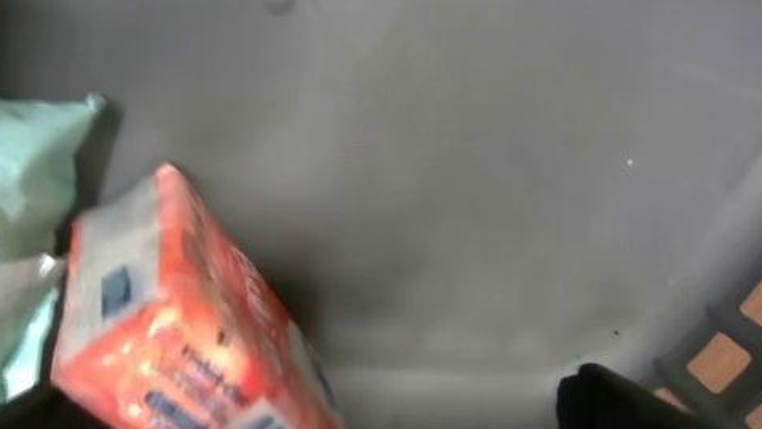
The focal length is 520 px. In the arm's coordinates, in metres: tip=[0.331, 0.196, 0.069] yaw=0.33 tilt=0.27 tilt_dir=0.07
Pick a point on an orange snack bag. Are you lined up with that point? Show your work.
Orange snack bag: pixel (188, 366)
Where the gripper would land: (288, 241)
Error right in the picture ≈ -0.025 m
Error up in the picture ≈ 0.013 m (measured in the arm's xy plane; from this camera angle, the point appears below the landing spot)
Picture right, in the arm's axes = (cos(yaw), sin(yaw)) = (cos(0.33), sin(0.33)) = (0.946, 0.324)
Picture up, in the arm's axes = (-sin(yaw), cos(yaw)) = (-0.324, 0.946)
Move = error right × picture right + error up × picture up = -0.025 × (0.946, 0.324) + 0.013 × (-0.324, 0.946) = (-0.028, 0.004) m
Target = tip + move = (0.331, 0.196) + (-0.028, 0.004) = (0.303, 0.200) m
Distance to move = √((-0.028)² + 0.004²) = 0.028 m
Lined up (within 0.02 m)? 0.028 ≥ 0.02, so no
